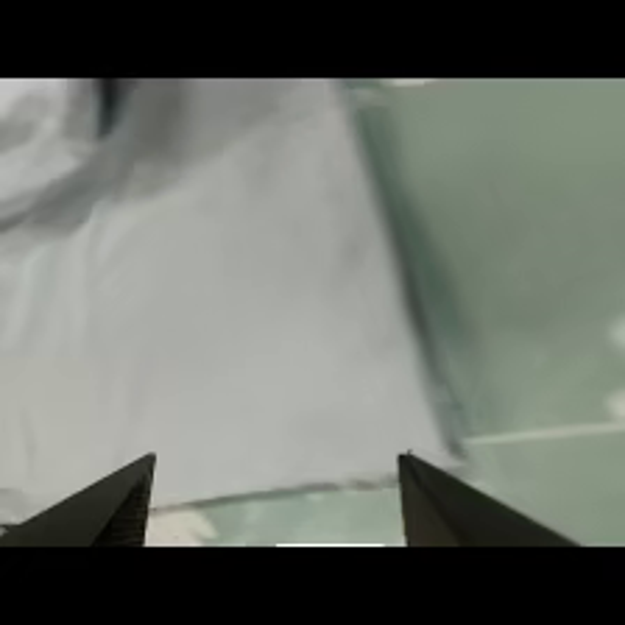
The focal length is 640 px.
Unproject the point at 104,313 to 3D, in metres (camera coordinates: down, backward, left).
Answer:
(-0.018, -0.350, 0.091)

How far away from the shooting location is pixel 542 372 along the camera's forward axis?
0.201m

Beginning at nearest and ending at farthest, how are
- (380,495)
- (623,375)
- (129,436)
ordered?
(623,375), (380,495), (129,436)

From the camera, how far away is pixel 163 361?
0.330 metres

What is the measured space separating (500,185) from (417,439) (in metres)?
0.097

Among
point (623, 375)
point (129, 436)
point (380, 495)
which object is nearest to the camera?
point (623, 375)

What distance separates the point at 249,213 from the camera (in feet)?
0.854

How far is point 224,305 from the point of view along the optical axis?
28.6 cm

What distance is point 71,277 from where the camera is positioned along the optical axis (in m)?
0.359

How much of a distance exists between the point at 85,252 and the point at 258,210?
0.127 m

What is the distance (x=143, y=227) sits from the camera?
305 millimetres

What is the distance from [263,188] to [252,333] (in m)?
0.063

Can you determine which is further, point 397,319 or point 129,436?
point 129,436

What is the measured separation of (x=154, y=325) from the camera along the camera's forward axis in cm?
32.5

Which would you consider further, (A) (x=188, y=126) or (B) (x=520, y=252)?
(A) (x=188, y=126)

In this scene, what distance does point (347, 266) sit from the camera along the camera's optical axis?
236 mm

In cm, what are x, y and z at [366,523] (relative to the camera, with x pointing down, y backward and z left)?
(7.5, -27.2, -4.1)

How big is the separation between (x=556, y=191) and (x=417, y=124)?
48 millimetres

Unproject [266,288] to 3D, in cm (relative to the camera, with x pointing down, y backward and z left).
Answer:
(-2.4, -26.6, 0.2)

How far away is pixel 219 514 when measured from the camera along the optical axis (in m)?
0.343

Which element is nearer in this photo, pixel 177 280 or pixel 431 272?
pixel 431 272

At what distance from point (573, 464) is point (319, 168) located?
13.2 cm

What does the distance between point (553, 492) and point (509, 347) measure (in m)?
0.051
